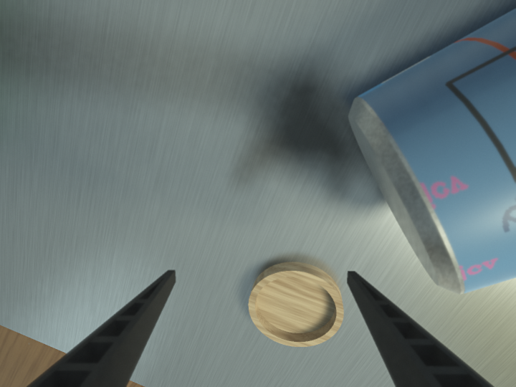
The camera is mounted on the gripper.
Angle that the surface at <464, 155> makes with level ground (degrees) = 30°
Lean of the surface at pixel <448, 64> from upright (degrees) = 20°
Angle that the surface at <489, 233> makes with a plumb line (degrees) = 90°
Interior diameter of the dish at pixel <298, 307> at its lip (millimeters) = 46 millimetres
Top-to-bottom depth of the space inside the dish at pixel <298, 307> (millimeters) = 7 millimetres
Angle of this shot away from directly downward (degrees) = 22°
